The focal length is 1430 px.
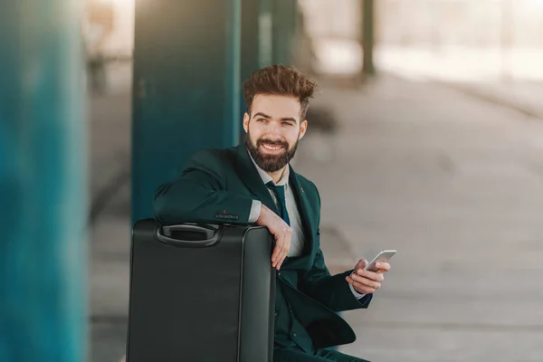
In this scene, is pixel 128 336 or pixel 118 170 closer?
pixel 128 336

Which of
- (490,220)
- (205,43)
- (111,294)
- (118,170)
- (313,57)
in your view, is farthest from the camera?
(313,57)

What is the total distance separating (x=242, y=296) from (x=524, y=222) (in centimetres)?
1201

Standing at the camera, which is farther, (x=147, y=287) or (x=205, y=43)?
(x=205, y=43)

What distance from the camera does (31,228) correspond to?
392cm

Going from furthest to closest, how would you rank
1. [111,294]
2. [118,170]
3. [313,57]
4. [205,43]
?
[313,57]
[118,170]
[111,294]
[205,43]

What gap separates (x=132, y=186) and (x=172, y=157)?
28cm

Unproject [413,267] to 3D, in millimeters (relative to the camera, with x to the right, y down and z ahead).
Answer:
(1119, 683, 11268)

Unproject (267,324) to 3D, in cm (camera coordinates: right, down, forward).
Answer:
(-1, 37, 370)

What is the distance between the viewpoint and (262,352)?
369cm

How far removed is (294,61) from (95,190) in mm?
34729

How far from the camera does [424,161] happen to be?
23.7 metres

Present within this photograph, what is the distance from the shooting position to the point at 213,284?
3.61m

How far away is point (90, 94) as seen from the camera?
170ft

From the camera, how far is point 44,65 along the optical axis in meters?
4.00

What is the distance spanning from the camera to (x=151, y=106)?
628 cm

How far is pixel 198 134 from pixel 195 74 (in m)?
0.26

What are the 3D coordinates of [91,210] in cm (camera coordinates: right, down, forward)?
(-185, 30, 1470)

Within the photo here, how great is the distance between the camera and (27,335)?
3963mm

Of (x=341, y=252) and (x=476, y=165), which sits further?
(x=476, y=165)

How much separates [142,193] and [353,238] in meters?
6.75

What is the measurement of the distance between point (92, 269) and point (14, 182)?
22.6 feet

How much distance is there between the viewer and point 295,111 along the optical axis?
4054mm
